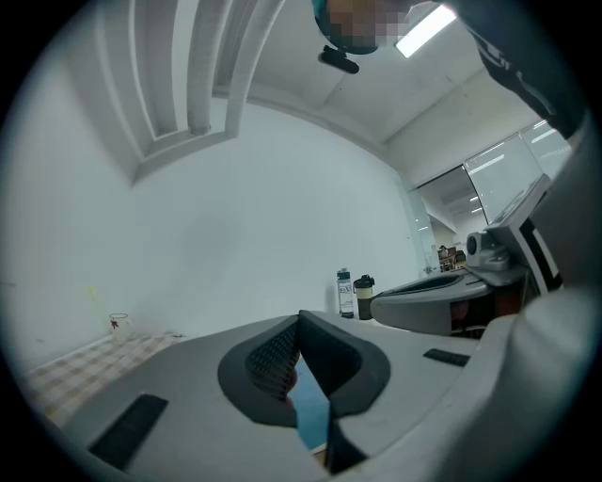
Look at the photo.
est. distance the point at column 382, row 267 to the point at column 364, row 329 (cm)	119.3
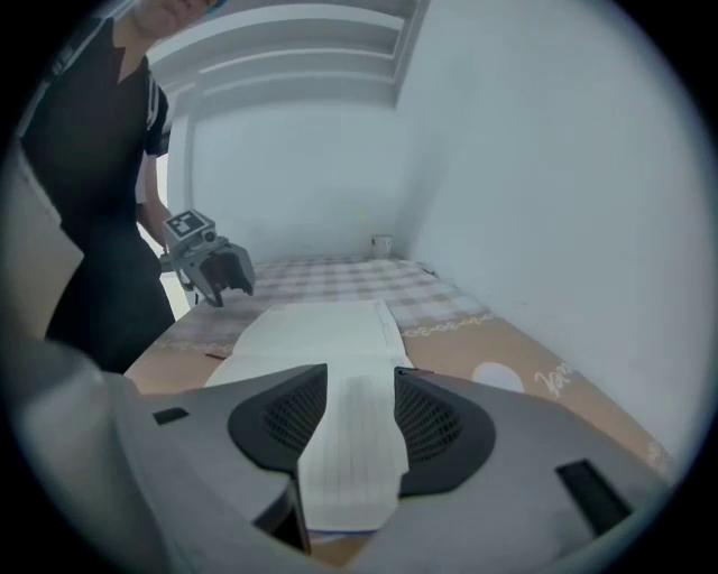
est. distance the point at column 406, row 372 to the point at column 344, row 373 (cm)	9.6
